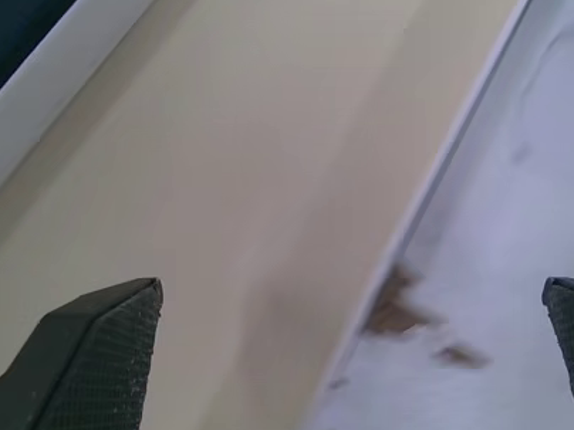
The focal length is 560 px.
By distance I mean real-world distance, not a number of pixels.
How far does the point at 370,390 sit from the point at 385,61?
8.5 cm

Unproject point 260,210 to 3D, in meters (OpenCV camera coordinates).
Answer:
(-0.006, -0.001, 0.141)

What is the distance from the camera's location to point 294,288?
134 millimetres

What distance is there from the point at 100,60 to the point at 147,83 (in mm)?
13

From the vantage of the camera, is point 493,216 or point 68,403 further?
point 493,216

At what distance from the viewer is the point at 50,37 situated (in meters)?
0.131

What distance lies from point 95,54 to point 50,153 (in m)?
0.028

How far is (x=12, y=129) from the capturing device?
13.5cm

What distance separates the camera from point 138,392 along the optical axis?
0.088m

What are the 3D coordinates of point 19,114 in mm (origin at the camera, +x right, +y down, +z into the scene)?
(-63, -23, 134)

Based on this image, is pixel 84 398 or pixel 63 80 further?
pixel 63 80

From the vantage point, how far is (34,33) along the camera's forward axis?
0.424 feet

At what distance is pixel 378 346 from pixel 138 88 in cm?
9.1

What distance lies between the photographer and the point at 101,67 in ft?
0.504

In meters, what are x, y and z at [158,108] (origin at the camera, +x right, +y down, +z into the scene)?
(-0.034, -0.028, 0.151)

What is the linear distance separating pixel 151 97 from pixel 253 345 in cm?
7.1

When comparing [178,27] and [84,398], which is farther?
[178,27]

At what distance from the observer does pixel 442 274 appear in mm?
130

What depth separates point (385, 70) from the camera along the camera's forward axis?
0.151 m

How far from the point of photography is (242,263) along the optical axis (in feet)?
0.450
